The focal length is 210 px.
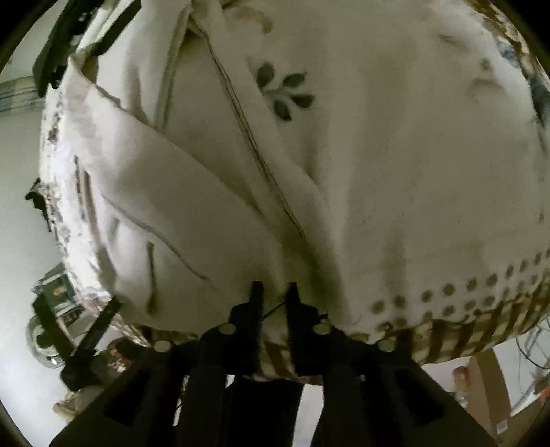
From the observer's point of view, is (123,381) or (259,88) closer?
(123,381)

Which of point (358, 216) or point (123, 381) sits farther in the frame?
point (358, 216)

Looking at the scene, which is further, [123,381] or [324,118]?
[324,118]

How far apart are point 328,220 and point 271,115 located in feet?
0.19

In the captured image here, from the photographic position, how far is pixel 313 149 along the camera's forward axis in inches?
3.75

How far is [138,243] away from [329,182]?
5.78 inches

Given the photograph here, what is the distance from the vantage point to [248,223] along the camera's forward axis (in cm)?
11.8

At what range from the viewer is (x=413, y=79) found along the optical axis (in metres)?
0.06

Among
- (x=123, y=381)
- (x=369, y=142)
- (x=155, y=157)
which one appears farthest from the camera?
(x=155, y=157)

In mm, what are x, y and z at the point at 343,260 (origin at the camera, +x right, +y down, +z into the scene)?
(36, 16, 108)

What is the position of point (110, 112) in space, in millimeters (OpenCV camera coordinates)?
(-129, -93, 112)

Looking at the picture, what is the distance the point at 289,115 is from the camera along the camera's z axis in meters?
0.09

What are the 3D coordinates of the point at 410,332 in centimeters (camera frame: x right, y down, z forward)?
(8.9, 6.6, 10.7)

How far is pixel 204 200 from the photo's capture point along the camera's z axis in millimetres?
122

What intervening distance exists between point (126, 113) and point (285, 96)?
117 mm

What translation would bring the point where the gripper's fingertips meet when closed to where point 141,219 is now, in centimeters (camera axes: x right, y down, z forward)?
(-9.8, -4.5, 0.6)

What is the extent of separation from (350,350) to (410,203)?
0.07m

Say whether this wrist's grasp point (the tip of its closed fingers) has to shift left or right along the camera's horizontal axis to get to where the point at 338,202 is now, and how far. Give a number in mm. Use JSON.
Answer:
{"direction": "right", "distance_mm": 29}

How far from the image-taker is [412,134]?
74mm

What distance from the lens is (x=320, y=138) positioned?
92 mm

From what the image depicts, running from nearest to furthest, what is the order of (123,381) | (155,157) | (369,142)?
(123,381) → (369,142) → (155,157)

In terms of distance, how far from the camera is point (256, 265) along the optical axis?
0.12 metres

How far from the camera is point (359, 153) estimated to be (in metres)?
0.09

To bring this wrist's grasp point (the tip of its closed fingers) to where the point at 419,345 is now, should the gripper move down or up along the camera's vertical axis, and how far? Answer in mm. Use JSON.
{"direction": "down", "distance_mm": 41}

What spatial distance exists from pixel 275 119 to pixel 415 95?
0.07m

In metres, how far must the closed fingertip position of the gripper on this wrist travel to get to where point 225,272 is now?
0.03

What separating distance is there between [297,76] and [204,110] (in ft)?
0.18
